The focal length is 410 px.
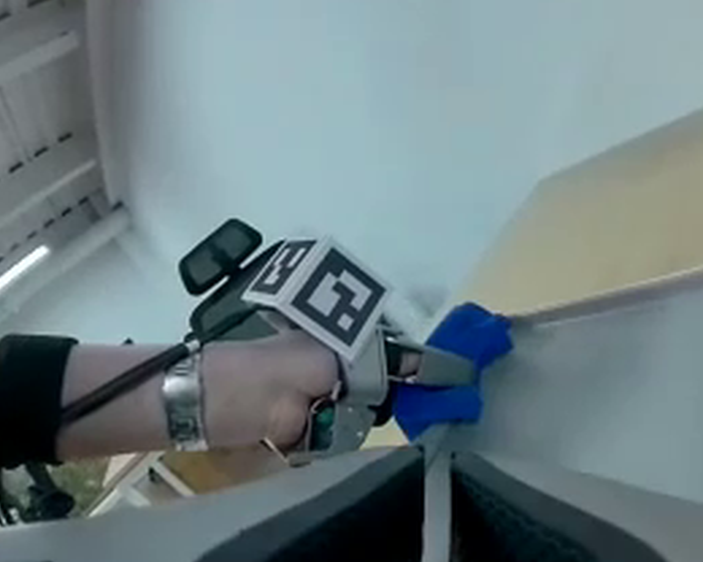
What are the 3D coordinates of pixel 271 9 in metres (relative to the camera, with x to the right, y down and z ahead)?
(-0.270, -0.804, 1.098)

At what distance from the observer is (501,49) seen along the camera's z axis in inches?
28.31

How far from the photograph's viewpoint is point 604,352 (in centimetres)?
27.7

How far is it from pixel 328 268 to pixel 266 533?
22.6 cm

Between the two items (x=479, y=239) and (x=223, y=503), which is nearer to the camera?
(x=223, y=503)

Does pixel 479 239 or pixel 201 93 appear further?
pixel 201 93

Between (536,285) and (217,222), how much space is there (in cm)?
230.4

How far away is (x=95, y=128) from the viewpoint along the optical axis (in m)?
3.03

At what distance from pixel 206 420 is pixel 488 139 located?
33.27 inches

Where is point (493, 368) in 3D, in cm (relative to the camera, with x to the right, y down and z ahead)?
(13.4, 8.7, 37.4)

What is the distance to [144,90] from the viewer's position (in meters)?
2.13

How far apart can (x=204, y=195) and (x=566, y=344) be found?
2.38 meters

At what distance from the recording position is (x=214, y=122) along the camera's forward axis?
1.76m

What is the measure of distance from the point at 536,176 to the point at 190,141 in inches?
71.73

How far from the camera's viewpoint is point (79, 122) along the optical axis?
3.42 metres

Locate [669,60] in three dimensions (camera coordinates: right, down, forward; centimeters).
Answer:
(52.7, -37.9, 50.2)

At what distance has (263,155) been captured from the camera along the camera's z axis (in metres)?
1.63

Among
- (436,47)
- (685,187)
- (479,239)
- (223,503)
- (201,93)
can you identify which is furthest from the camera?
(201,93)

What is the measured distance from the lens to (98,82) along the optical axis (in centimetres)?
242.1

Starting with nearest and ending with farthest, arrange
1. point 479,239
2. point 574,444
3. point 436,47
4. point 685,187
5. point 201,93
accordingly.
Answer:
point 574,444 < point 685,187 < point 436,47 < point 479,239 < point 201,93

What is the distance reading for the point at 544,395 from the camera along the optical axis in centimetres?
29.3

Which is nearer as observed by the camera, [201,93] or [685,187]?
[685,187]

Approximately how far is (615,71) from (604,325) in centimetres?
57.4
